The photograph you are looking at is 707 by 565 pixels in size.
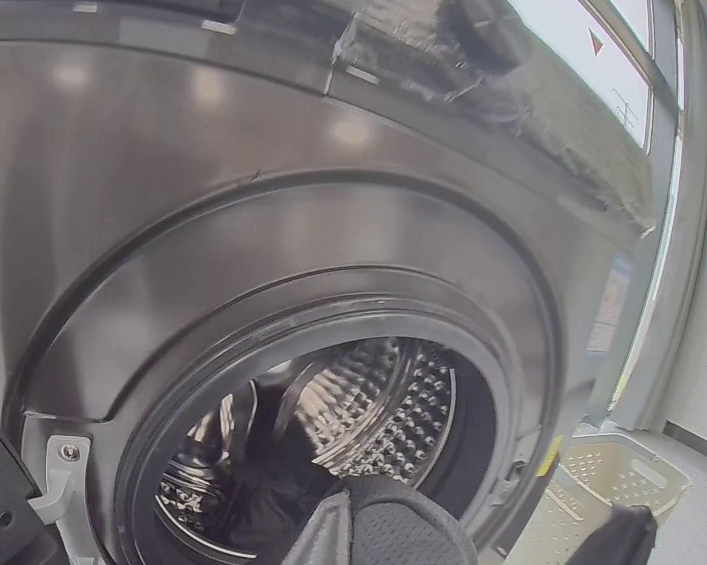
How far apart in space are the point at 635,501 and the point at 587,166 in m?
0.909

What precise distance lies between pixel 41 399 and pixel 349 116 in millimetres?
200

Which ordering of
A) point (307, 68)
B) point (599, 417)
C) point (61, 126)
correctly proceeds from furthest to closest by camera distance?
point (599, 417) > point (307, 68) > point (61, 126)

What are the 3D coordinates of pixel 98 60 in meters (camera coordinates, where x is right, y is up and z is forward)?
(-0.099, 0.091, 0.103)

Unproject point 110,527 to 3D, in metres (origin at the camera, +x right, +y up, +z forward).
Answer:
(-0.146, -0.142, 0.144)

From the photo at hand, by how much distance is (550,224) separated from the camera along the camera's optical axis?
22.8 centimetres

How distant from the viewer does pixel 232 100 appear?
0.424ft

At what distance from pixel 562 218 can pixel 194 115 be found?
0.245 metres

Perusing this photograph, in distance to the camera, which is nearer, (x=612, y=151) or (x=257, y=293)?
(x=257, y=293)

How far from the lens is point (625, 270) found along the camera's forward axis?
304 mm

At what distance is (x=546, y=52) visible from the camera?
0.667ft

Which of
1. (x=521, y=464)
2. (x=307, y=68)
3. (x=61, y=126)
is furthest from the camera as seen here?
(x=521, y=464)

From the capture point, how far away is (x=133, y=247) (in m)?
0.129

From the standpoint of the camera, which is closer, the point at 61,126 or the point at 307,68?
the point at 61,126

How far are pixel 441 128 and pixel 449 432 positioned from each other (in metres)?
0.295

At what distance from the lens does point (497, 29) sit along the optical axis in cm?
15.9

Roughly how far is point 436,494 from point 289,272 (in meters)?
0.302

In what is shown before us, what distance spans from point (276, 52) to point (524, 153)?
156 millimetres

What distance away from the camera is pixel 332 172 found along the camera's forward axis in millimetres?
158

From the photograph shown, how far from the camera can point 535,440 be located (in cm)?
30.3

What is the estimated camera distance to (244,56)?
0.413 feet

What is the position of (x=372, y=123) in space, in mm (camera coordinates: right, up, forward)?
(9, 76, 157)
